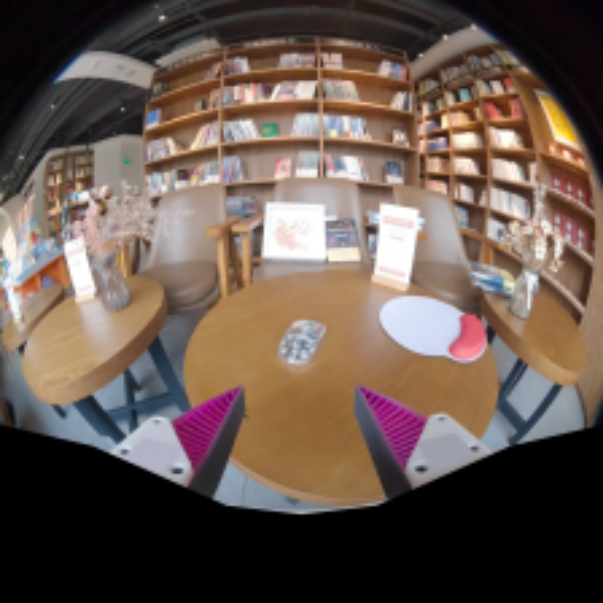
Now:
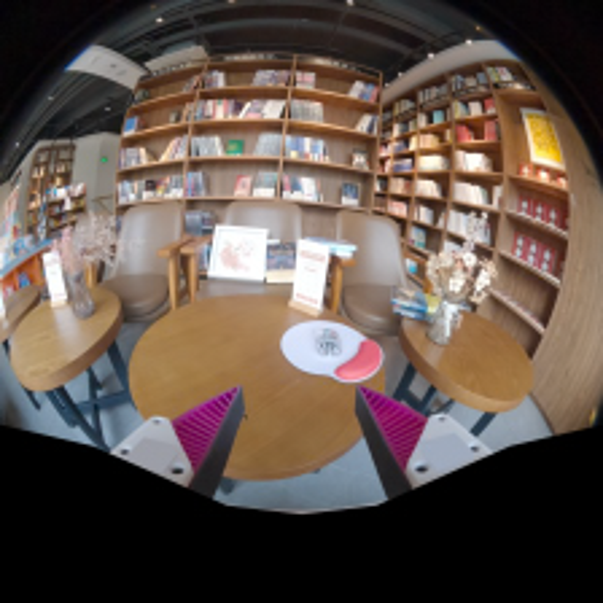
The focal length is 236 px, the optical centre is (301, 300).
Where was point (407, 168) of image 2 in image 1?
[442, 146]
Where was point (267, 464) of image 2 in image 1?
hidden
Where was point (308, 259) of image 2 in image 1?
[392, 226]
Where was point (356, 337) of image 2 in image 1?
[455, 313]
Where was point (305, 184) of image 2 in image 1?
[349, 163]
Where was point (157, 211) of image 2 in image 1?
[196, 193]
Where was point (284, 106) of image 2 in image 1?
[316, 86]
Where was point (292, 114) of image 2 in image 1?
[325, 94]
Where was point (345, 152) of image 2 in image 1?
[384, 130]
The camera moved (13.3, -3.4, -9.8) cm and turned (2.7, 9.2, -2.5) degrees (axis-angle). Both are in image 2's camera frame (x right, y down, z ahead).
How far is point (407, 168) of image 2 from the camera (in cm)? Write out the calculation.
Same point in image 1: (442, 146)
Lens distortion: too large to triangulate
Depth by eye: about 291.6 cm
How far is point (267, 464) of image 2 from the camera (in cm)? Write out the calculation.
Same point in image 1: hidden, so can't triangulate
Depth by eye: about 28.9 cm
